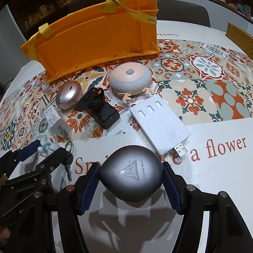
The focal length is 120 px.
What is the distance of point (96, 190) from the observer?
136 millimetres

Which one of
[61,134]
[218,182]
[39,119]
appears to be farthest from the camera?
[39,119]

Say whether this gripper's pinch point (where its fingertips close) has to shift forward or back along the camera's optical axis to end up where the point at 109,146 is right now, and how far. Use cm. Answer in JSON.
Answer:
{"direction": "forward", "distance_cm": 3.3}

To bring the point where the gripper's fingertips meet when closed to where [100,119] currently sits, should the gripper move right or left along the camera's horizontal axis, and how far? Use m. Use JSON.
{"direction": "left", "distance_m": 0.040}

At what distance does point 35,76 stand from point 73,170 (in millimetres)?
418

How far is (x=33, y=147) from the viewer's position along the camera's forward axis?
0.157m

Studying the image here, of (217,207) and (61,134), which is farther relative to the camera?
(61,134)

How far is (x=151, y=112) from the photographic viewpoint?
6.02 inches

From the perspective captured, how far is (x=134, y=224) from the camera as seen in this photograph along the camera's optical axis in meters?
0.109

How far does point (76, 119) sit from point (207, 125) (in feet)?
0.678

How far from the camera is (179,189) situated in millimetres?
68

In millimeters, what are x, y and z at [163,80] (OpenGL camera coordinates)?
(64, 83, -198)

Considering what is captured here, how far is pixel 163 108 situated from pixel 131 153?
0.083 m

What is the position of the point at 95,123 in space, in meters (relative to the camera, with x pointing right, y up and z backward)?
(-0.048, 0.004, -0.180)

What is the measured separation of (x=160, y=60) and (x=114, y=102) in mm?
143

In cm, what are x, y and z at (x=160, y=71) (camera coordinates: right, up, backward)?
(6.5, 10.7, -21.0)

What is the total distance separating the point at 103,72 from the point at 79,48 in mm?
80

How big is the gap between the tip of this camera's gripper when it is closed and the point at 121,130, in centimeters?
5.8

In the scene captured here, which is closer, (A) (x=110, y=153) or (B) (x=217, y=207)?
(B) (x=217, y=207)

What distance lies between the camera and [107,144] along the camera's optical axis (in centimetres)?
16.1

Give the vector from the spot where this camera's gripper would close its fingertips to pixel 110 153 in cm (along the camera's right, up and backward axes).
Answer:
(-2.6, 0.9, -2.8)

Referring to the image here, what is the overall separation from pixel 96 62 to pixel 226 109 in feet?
0.898

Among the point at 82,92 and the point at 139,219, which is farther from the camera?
the point at 82,92

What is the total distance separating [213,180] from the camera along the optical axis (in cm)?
11.5

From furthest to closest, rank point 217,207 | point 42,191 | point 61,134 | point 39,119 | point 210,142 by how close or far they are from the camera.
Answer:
point 39,119 > point 61,134 > point 210,142 > point 42,191 > point 217,207

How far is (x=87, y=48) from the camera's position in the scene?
20.7 cm

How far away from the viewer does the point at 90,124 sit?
7.12 inches
